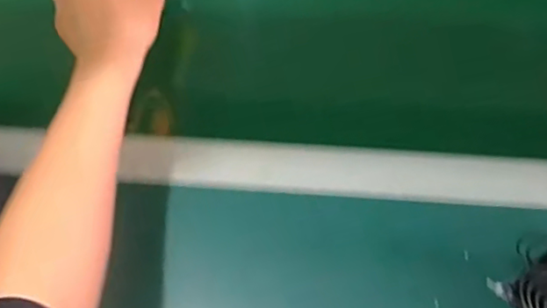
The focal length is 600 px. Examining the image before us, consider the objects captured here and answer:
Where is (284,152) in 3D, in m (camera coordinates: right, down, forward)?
(0.009, -0.002, 0.555)

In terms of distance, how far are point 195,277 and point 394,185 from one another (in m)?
0.186

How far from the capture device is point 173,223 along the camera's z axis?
50.6 centimetres

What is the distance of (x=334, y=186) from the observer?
52.7cm

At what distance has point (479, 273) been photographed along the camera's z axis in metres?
0.483

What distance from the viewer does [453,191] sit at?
0.515m

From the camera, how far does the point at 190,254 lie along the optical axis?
492 millimetres

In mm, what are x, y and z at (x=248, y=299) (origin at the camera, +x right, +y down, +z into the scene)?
(-21, 116, 478)

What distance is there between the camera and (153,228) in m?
0.503

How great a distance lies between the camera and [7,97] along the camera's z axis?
3.261ft

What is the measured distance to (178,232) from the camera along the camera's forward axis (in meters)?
0.502

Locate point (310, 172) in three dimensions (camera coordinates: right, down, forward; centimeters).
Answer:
(3.2, 1.6, 53.6)

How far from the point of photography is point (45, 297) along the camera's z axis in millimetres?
304
